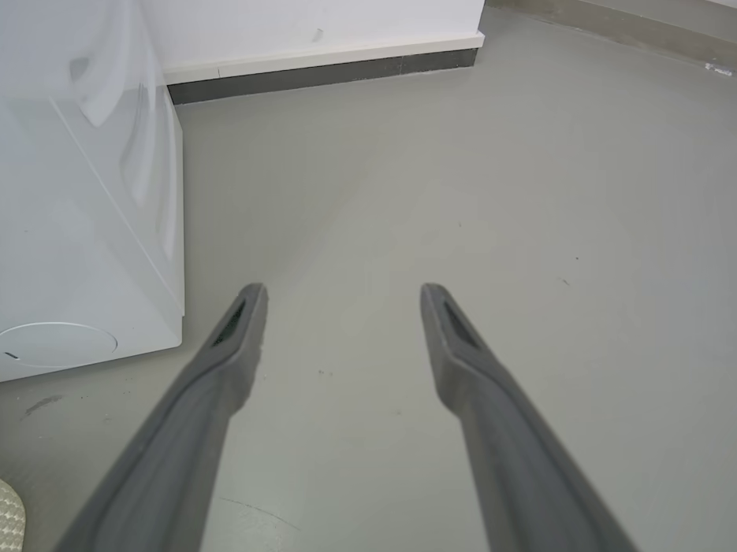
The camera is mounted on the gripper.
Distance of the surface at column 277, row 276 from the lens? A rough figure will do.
Maybe 57cm.

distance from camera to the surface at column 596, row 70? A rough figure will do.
About 94cm from the camera.

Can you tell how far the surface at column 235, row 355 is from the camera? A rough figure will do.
Its depth is about 8cm.

